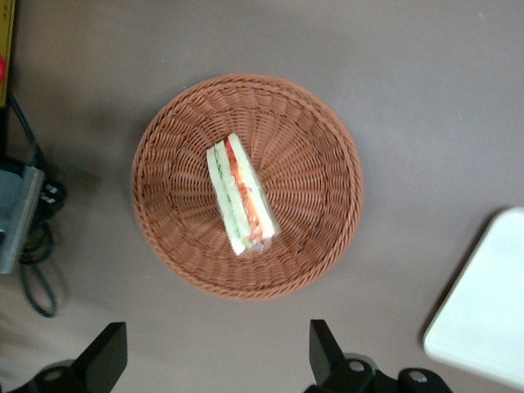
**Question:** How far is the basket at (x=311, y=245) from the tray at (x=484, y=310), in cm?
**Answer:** Approximately 30.2 cm

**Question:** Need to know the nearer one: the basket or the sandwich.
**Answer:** The sandwich

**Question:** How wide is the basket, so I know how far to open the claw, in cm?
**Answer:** Approximately 29.2 cm

